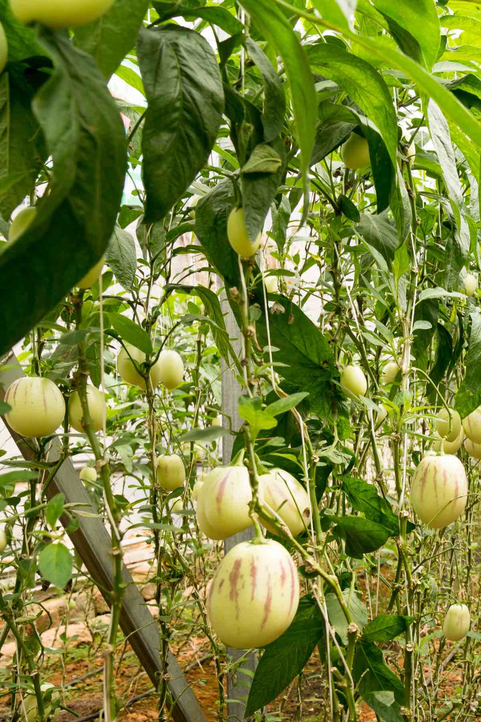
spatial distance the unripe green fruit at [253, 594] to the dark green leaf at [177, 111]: 412 millimeters
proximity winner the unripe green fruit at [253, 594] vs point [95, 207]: Point [95, 207]
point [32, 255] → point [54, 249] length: 16 millimeters
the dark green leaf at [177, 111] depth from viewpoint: 745 millimeters
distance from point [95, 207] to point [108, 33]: 140 millimeters
